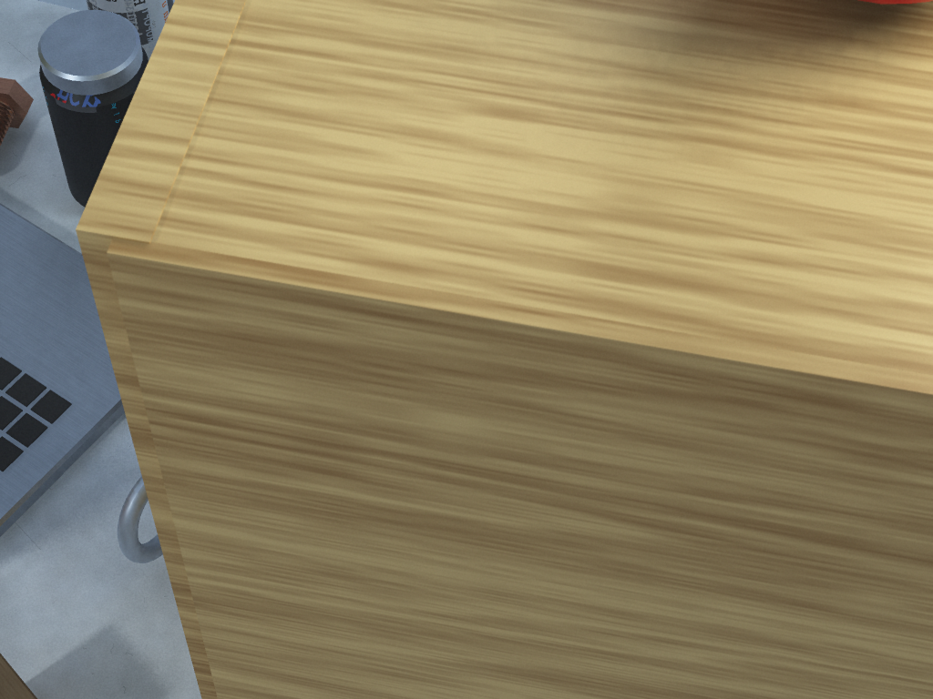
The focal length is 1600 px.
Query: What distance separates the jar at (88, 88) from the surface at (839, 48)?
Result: about 648 mm
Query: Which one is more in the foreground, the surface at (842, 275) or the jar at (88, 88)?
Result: the surface at (842, 275)
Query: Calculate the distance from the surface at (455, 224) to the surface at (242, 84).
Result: about 53 mm
